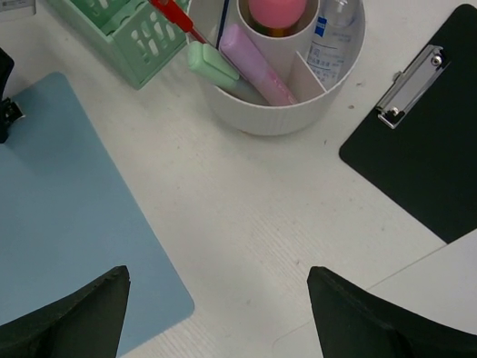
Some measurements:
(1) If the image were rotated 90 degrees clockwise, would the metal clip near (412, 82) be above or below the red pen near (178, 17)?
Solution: below
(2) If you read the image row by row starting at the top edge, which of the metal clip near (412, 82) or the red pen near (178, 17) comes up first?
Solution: the red pen
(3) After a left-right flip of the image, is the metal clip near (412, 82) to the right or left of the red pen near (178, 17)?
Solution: left
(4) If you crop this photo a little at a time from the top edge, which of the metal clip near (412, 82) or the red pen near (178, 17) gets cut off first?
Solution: the red pen
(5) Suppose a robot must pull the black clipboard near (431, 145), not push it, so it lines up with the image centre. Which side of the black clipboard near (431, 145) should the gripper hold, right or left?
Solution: left
